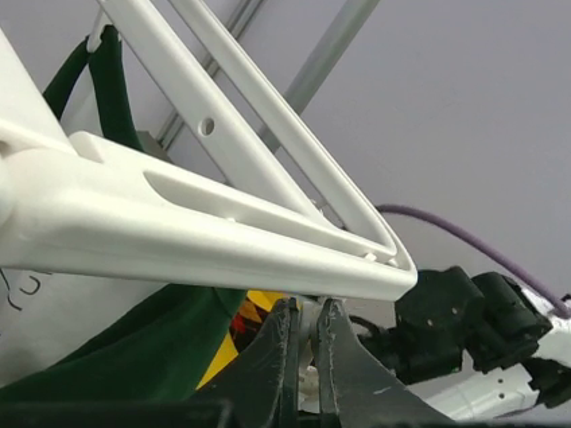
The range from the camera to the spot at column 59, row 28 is 89.1 centimeters.
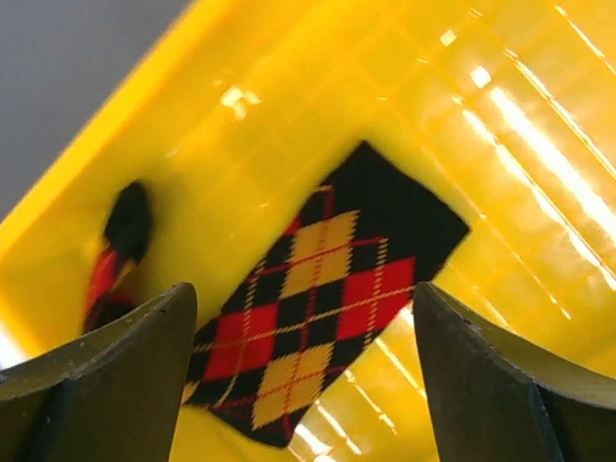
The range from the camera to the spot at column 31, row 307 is 24.6 centimeters.
